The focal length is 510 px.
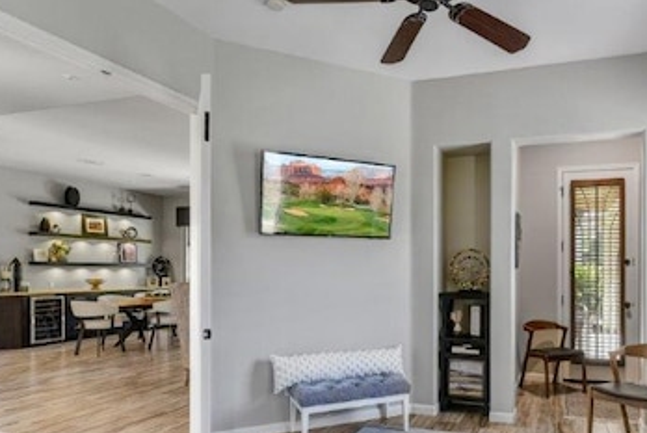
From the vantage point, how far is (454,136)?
14.5 ft

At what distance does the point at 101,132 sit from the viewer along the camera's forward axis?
6.98 meters

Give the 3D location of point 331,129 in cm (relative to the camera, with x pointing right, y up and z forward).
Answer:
(11, 70, 438)

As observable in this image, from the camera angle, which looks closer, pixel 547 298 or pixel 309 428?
pixel 309 428

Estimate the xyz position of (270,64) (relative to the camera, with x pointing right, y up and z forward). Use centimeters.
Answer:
(-35, 114, 425)

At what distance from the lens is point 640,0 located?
9.83ft

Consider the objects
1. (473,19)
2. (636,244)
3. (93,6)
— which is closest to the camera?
(473,19)

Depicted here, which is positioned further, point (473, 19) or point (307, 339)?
point (307, 339)

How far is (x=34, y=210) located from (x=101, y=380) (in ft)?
15.3

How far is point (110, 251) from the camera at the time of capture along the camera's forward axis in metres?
10.9

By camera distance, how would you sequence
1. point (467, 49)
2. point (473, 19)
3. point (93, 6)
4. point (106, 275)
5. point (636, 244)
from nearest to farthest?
point (473, 19) < point (93, 6) < point (467, 49) < point (636, 244) < point (106, 275)

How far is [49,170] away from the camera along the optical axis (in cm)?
973

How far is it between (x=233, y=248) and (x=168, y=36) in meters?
1.45

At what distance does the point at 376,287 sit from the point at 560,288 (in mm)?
2453

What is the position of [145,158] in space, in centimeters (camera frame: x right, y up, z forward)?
(-254, 80, 846)

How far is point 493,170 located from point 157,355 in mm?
5691

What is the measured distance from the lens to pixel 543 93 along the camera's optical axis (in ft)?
13.4

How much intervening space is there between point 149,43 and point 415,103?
7.06 feet

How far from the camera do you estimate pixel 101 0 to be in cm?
321

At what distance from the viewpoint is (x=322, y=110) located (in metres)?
4.36

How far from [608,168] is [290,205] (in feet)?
11.7

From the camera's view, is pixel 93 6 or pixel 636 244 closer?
pixel 93 6

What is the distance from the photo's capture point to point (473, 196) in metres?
4.76
